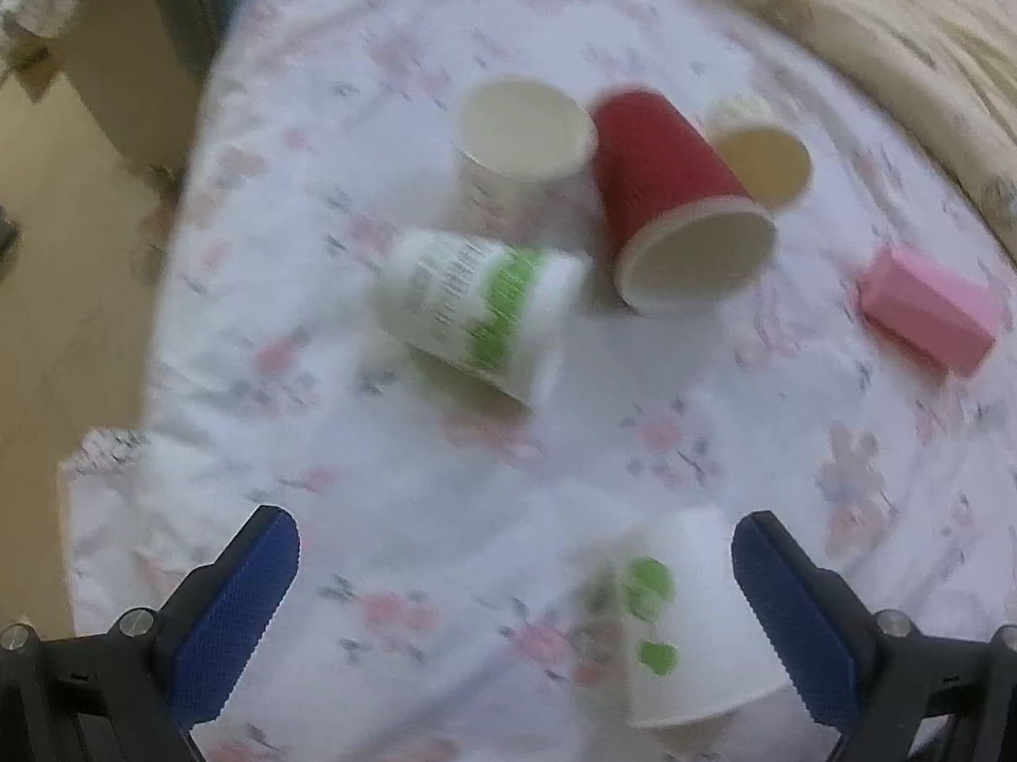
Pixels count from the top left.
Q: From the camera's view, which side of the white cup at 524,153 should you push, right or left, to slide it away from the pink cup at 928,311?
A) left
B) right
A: B
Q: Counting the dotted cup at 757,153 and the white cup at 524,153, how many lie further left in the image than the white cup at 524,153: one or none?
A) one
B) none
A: B
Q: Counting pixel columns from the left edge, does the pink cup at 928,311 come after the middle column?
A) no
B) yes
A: B
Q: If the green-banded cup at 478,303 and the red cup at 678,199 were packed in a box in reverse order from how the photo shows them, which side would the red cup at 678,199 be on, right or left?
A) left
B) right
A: A
